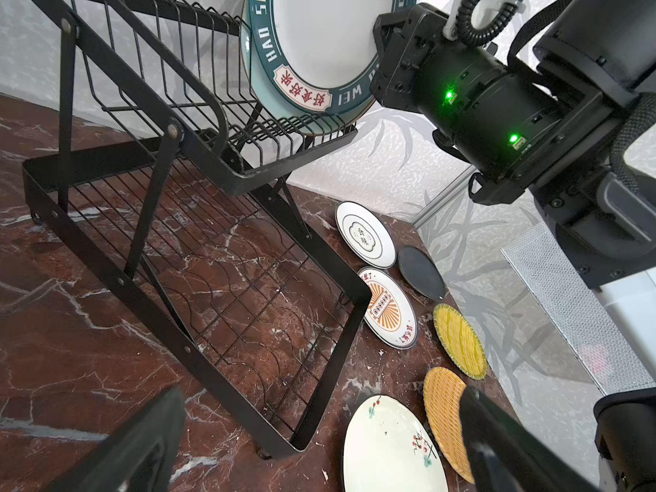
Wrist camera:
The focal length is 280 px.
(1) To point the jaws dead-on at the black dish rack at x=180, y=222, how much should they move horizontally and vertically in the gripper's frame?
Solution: left: 22.3cm and down: 7.9cm
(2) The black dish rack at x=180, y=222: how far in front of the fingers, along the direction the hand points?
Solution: 34.0cm
